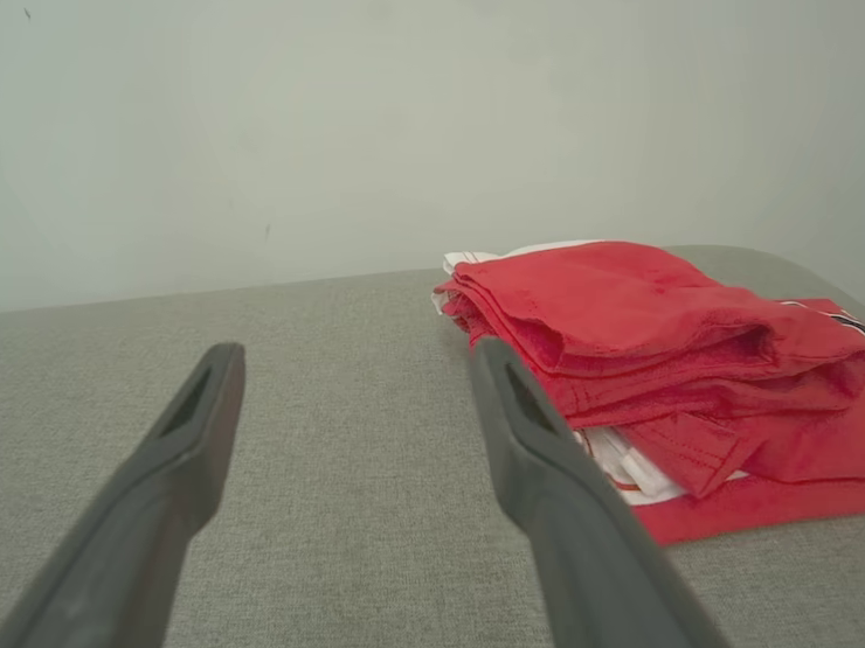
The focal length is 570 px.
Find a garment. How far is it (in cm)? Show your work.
Location: (738, 464)
Endpoints: (705, 536), (776, 302)
Span in pixels = √((776 − 705)² + (536 − 302)²) = 245 px
True span ≈ 10.2 cm
Distance from the camera = focal length × true span ÷ span in pixels = 570 × 10.2 ÷ 245 = 23.7 cm
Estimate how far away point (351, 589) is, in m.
0.232
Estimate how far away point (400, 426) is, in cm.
30.7
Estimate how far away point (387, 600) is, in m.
0.227
